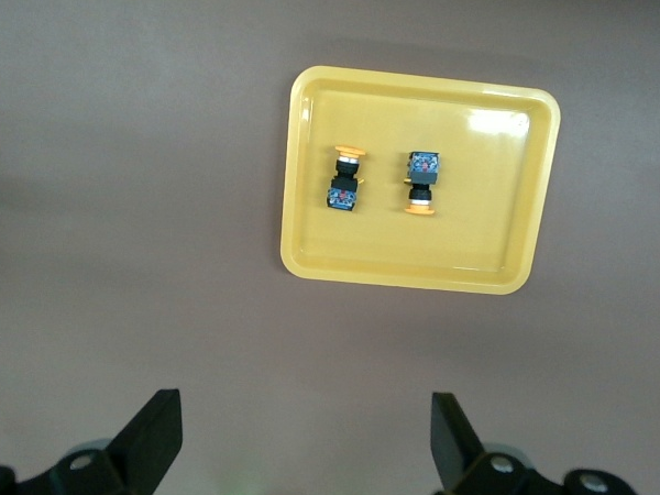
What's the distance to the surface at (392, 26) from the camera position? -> 0.520 m
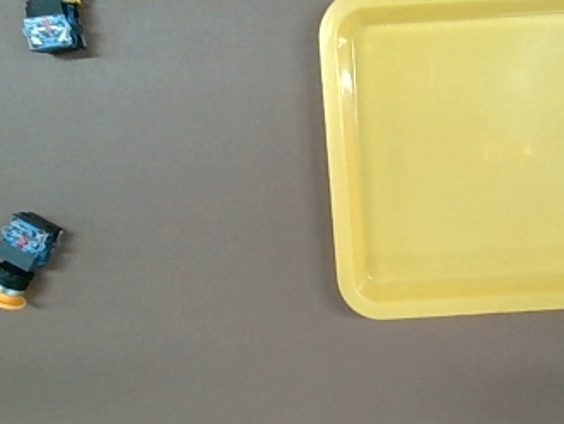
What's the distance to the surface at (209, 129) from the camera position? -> 0.577 m
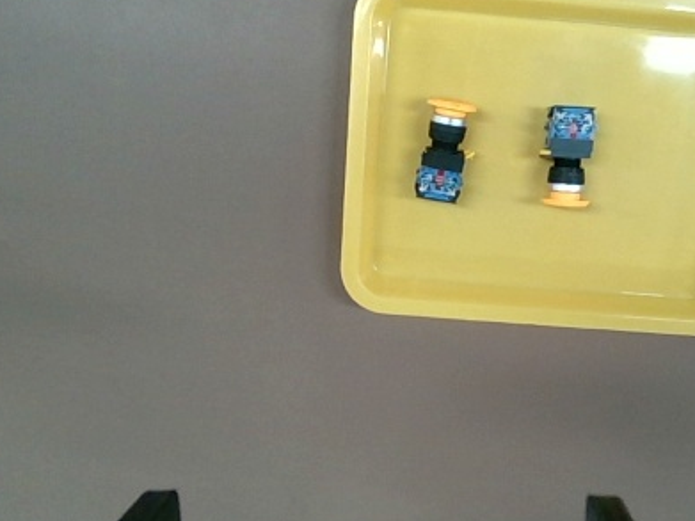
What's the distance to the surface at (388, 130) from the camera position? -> 0.554 m
